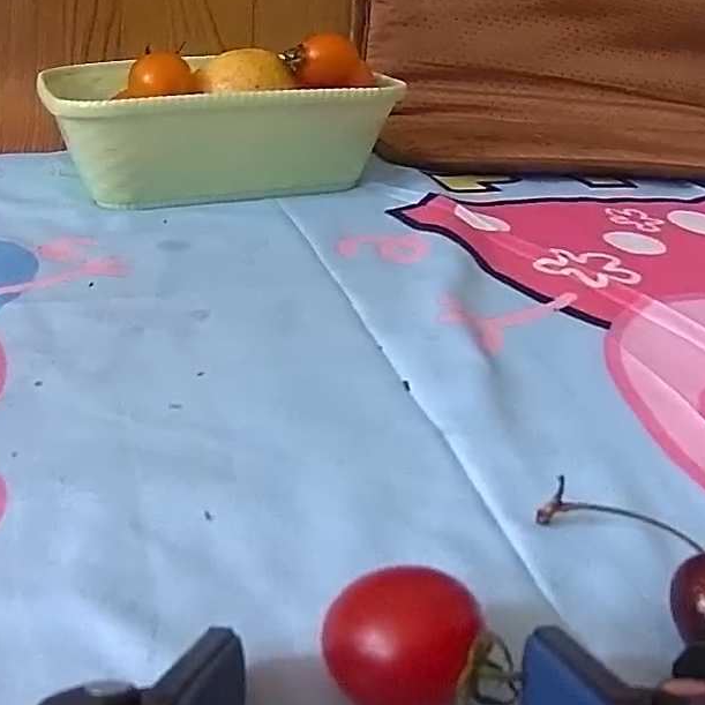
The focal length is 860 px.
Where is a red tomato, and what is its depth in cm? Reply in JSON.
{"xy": [404, 630], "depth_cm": 15.1}
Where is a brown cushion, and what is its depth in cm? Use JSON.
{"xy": [570, 5], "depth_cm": 55.5}
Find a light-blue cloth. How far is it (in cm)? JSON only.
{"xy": [231, 411], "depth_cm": 24.0}
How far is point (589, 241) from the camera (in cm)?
37.8
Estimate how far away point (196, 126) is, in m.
0.354
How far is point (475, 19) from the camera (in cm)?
54.4
